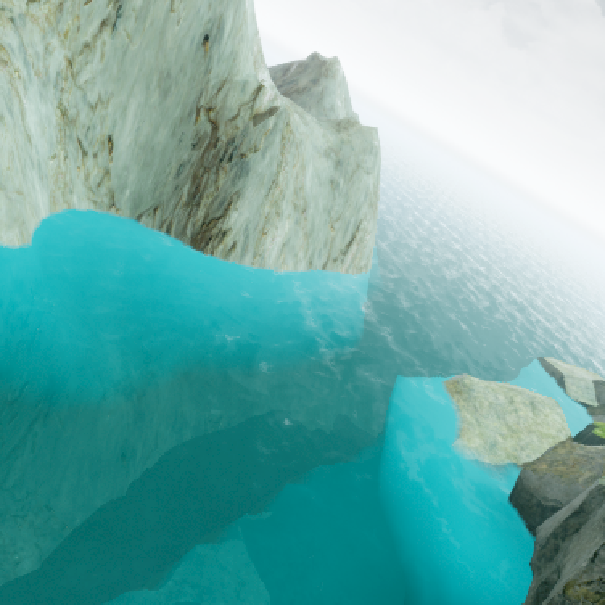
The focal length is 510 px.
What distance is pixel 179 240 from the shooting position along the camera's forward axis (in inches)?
820

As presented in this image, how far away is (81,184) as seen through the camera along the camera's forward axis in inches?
750

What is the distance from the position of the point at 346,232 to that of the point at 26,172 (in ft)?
48.2

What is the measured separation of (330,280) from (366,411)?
35.6ft

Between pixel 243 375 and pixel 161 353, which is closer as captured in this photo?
pixel 161 353

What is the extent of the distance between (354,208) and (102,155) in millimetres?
12133

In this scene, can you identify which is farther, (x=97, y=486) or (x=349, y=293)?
(x=349, y=293)

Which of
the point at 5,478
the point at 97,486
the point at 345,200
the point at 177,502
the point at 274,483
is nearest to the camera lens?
the point at 5,478

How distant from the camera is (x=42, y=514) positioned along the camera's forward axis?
686 inches

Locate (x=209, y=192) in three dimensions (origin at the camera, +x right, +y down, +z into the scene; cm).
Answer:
(-358, -425, 2066)

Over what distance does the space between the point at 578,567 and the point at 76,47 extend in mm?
20243

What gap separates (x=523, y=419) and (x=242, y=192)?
14602 millimetres

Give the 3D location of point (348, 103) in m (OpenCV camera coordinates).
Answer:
(3.43, -14.34, 38.36)

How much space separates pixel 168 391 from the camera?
2023cm

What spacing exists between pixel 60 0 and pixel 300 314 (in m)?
14.9

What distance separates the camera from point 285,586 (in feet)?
46.1

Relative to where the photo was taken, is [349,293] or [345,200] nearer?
[345,200]

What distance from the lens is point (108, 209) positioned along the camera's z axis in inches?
786

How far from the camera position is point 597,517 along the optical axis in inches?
409

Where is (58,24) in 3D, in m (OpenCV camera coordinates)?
(-7.70, -8.75, 17.27)

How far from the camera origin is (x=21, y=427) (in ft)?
53.9

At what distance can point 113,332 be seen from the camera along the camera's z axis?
1875 centimetres

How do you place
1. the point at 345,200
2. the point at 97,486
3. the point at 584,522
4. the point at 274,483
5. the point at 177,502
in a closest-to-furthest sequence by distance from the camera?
1. the point at 584,522
2. the point at 97,486
3. the point at 177,502
4. the point at 274,483
5. the point at 345,200
